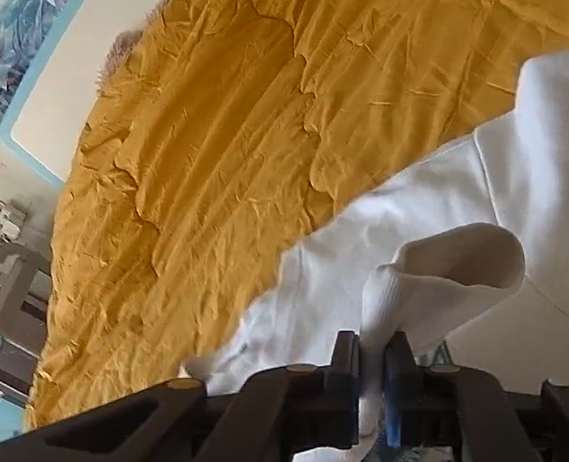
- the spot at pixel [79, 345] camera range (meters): 0.84
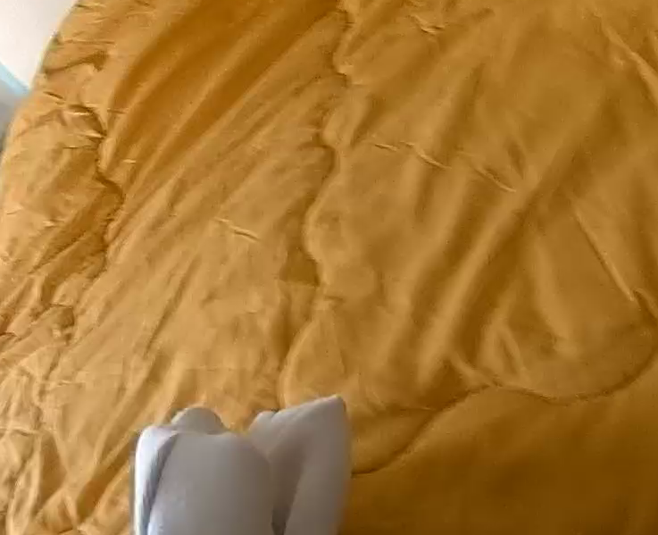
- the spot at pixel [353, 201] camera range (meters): 0.42
